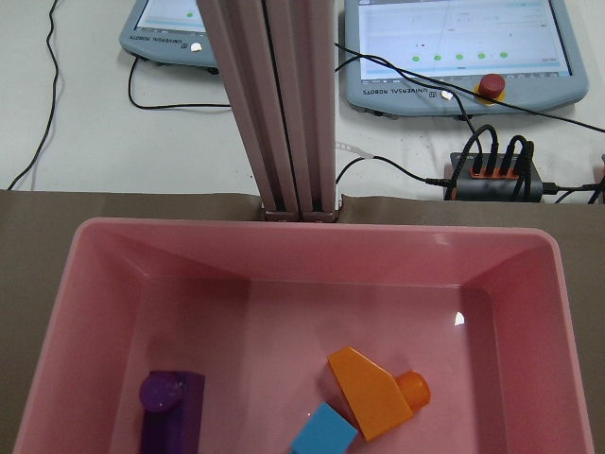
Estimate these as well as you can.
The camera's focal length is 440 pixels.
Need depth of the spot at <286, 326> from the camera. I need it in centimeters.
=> 36.6
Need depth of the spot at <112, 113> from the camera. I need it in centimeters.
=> 61.9
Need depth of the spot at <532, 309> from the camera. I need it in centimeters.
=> 29.7
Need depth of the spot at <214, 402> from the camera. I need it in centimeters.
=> 34.6
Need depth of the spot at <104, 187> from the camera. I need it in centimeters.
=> 56.8
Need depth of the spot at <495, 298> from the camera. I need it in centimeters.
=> 35.7
